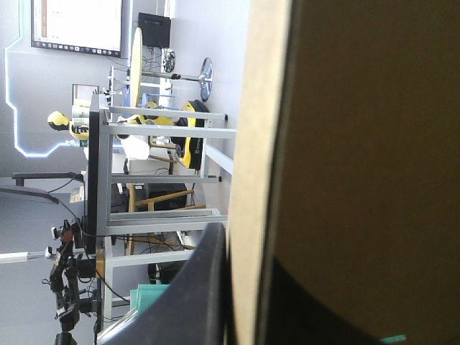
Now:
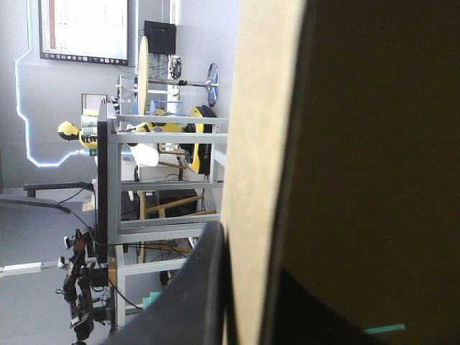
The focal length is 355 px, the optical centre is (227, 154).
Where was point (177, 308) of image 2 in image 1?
on the gripper
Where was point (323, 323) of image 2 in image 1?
on the gripper
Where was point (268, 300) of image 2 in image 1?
on the gripper
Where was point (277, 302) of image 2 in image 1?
on the gripper
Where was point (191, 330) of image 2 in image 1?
on the gripper
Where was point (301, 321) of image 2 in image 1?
on the gripper
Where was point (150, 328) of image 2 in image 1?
on the gripper
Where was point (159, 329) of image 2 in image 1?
on the gripper
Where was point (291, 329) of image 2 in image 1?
on the gripper
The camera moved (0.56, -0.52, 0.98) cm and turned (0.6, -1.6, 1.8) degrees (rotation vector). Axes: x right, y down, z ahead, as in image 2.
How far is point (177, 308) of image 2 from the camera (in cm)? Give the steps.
Same point in image 1: it moves with the camera, so can't triangulate
Depth by eye ≈ 7.0 cm
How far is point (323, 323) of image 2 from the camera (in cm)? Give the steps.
Same point in image 1: it moves with the camera, so can't triangulate
Depth by eye ≈ 6.3 cm
